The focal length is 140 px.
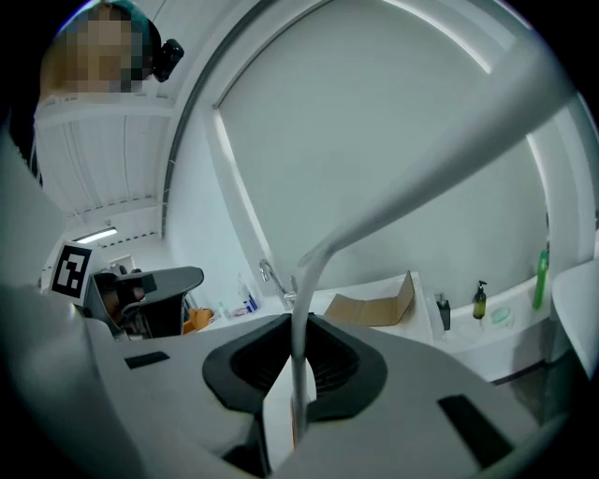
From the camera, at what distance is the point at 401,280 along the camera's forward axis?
14.11 inches

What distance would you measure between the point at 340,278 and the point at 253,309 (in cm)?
49.6

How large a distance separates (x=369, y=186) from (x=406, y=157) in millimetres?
184

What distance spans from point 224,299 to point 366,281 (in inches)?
49.88

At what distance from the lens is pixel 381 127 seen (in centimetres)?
41.6

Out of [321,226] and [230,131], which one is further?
[230,131]

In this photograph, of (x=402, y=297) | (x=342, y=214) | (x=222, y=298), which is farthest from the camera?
(x=222, y=298)

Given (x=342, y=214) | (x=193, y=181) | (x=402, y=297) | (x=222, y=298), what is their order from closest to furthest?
1. (x=402, y=297)
2. (x=342, y=214)
3. (x=193, y=181)
4. (x=222, y=298)

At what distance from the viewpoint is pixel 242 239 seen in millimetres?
817

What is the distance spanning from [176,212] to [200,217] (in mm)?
1124

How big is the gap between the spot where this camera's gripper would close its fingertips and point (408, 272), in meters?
0.367

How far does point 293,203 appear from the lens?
28.88 inches

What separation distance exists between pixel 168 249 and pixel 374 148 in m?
4.676

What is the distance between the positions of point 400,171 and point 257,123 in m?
0.866

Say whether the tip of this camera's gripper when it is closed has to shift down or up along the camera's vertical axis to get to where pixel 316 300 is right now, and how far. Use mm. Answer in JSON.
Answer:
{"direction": "down", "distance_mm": 182}

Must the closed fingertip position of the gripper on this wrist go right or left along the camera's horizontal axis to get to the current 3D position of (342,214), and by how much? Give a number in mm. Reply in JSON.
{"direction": "right", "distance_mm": 195}

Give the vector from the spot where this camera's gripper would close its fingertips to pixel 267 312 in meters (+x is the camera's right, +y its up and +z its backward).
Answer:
(-0.154, -0.307, -0.540)

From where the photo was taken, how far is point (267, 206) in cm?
84.4

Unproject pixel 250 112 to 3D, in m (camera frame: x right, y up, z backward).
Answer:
(-0.338, 0.879, -0.741)

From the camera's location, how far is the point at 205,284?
1481mm

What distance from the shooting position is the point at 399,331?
0.776 ft

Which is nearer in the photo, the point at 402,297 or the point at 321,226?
the point at 402,297

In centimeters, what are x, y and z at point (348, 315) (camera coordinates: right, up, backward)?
(14.4, -22.1, -37.4)

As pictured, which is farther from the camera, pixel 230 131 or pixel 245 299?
pixel 230 131

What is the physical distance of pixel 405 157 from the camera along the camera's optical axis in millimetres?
405

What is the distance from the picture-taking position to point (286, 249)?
0.838m

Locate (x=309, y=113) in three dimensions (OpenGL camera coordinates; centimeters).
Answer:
(4.7, 62.0, -55.0)
